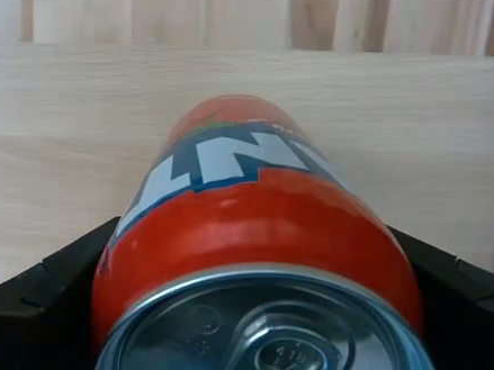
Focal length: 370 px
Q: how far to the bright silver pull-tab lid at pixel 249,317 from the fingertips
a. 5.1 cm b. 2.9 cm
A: a. 5.1 cm
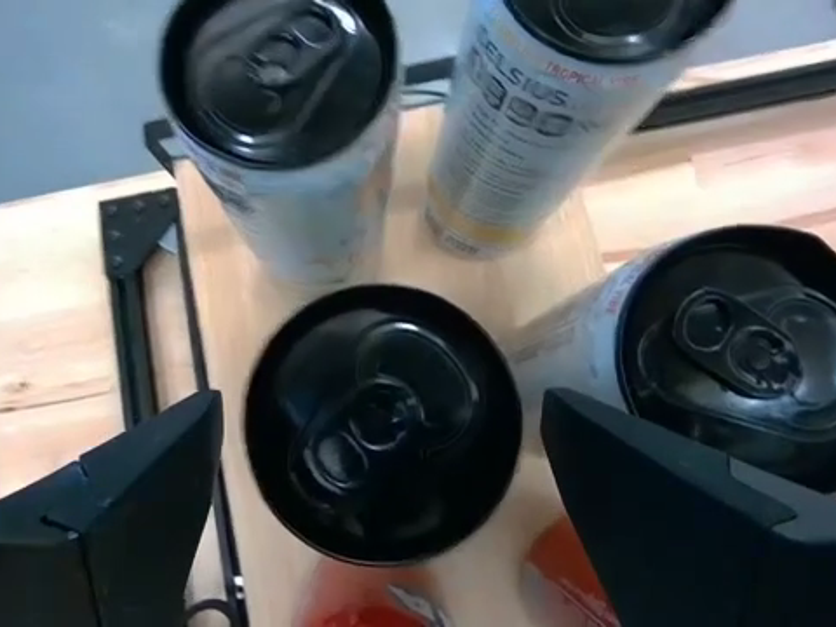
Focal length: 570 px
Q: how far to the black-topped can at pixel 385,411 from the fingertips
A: 0.1 cm.
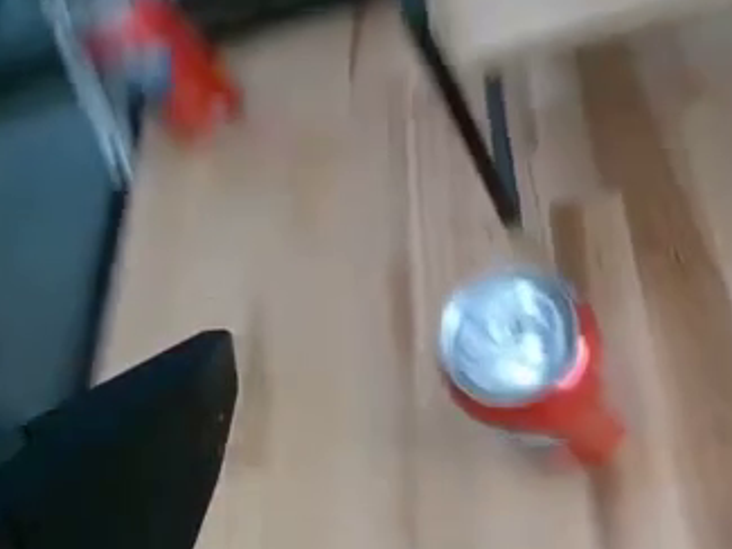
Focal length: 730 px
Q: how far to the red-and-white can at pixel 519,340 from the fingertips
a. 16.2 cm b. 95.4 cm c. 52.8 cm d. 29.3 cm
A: a. 16.2 cm
